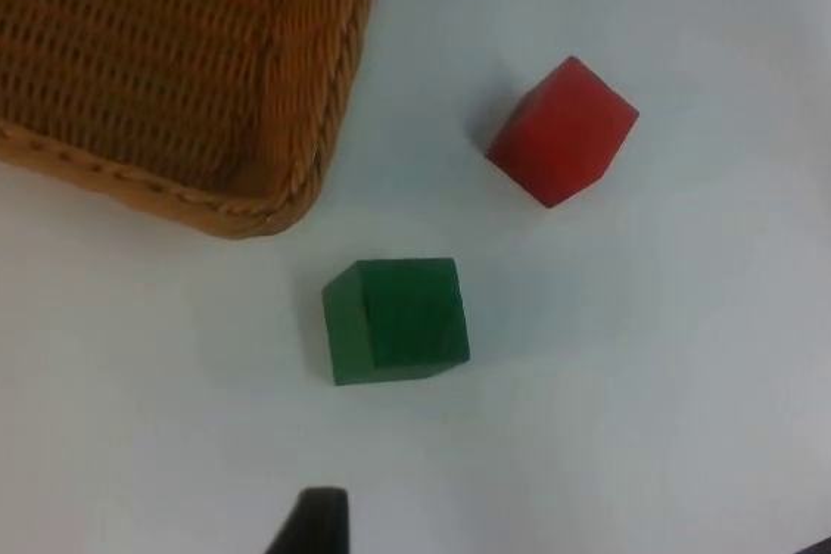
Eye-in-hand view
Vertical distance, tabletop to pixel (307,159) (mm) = 68
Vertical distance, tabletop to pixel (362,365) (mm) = 35
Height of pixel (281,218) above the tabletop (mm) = 67
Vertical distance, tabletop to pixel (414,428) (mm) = 0
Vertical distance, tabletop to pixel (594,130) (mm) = 48
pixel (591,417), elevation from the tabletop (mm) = 0
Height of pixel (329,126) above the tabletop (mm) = 66
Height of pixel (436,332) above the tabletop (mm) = 48
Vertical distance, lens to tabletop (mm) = 393
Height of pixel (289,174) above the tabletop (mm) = 62
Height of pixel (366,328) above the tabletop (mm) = 47
